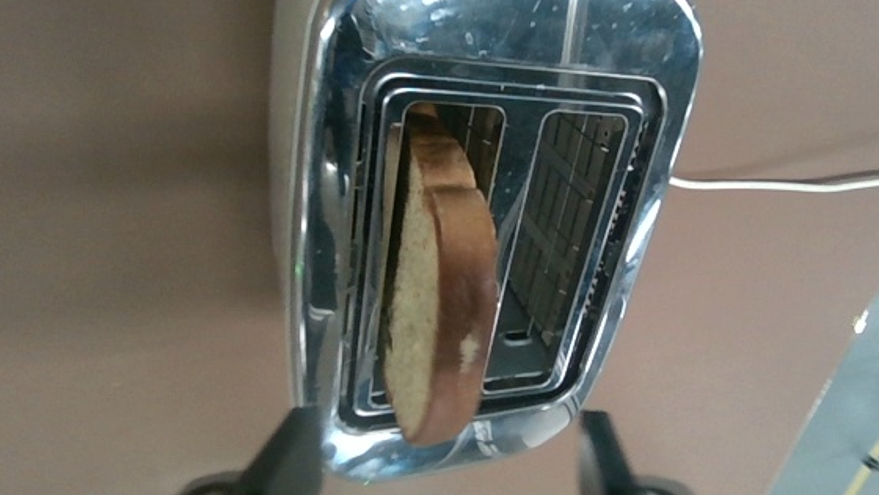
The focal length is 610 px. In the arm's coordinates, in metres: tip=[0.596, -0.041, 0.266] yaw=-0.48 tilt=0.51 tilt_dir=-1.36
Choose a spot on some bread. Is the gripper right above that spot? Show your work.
Bread: at (440, 308)
Where the gripper would land: (421, 352)
Gap right in the image ~ 0.005 m
Gap up in the image ~ 0.023 m
Image right, in the arm's axes = (cos(yaw), sin(yaw)) = (cos(-0.48), sin(-0.48)) = (0.887, -0.462)
Image up, in the arm's axes = (-sin(yaw), cos(yaw)) = (0.462, 0.887)
Move = gap right * image right + gap up * image up = 0.005 * (0.887, -0.462) + 0.023 * (0.462, 0.887) = (0.015, 0.018) m
New position = tip + move = (0.596, -0.041) + (0.015, 0.018) = (0.611, -0.023) m
Length of the move = sqrt(0.015**2 + 0.018**2) = 0.023 m
Lined up (within 0.02 m)? 0.023 >= 0.02, so no
